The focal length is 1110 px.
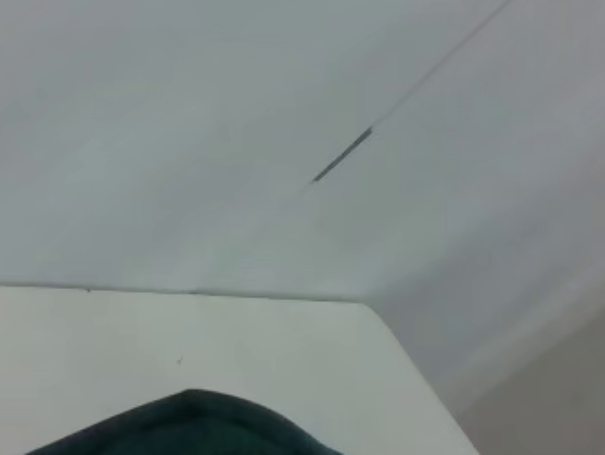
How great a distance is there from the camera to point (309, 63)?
496 mm

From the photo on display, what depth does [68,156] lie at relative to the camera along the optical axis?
1.470 ft

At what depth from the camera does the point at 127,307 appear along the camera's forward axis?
58.5 centimetres

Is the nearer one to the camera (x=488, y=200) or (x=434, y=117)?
(x=434, y=117)

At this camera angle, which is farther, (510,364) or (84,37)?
(510,364)

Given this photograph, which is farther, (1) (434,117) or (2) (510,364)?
(2) (510,364)

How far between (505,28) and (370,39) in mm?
103

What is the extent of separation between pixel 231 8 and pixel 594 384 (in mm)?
1165

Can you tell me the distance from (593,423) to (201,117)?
1121 mm

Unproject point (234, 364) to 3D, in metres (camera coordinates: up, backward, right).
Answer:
(-0.079, -0.639, -0.039)

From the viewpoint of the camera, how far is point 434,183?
0.716 metres

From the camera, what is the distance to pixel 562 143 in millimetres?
793

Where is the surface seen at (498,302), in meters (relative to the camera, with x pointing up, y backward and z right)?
(-0.073, -1.100, 0.188)

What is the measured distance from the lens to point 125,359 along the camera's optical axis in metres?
0.552

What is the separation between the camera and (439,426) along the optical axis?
823 millimetres

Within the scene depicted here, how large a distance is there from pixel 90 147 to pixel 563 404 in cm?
115.8

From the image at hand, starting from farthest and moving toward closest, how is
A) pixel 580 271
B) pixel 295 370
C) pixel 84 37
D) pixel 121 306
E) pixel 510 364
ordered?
pixel 510 364, pixel 580 271, pixel 295 370, pixel 121 306, pixel 84 37

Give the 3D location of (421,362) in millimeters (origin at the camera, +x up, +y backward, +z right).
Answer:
(-139, -1152, 121)

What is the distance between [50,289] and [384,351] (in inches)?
13.76

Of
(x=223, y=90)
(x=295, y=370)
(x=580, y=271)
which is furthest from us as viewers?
(x=580, y=271)

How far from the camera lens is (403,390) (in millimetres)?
810

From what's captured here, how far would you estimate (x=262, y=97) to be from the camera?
49.8 cm

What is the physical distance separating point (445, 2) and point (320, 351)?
28.9 centimetres
